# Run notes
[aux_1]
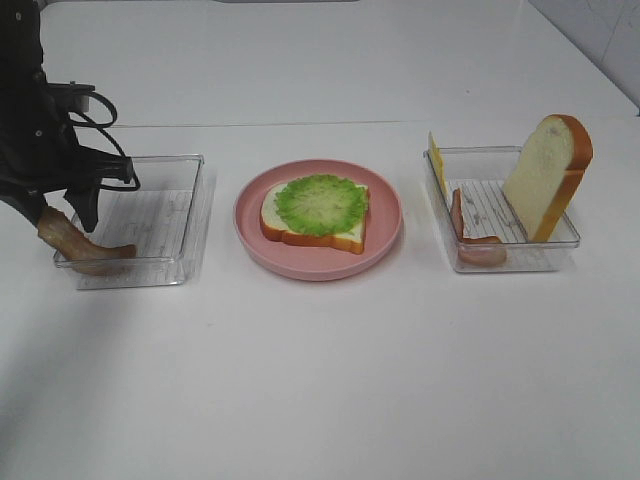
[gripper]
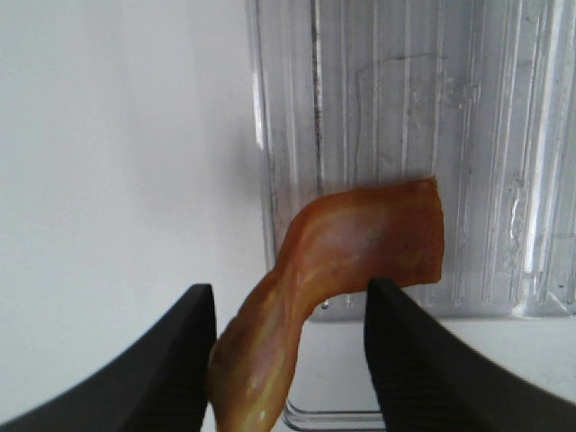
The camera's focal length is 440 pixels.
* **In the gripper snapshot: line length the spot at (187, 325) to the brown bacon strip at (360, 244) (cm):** 9.5
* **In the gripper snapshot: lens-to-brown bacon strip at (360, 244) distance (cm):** 17.4
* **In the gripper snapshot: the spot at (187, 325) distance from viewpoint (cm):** 9.3
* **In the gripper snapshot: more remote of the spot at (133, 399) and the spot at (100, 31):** spot at (100, 31)
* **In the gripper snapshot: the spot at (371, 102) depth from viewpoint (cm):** 16.3
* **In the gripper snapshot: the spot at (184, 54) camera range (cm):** 16.1
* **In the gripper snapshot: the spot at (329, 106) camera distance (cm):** 16.4
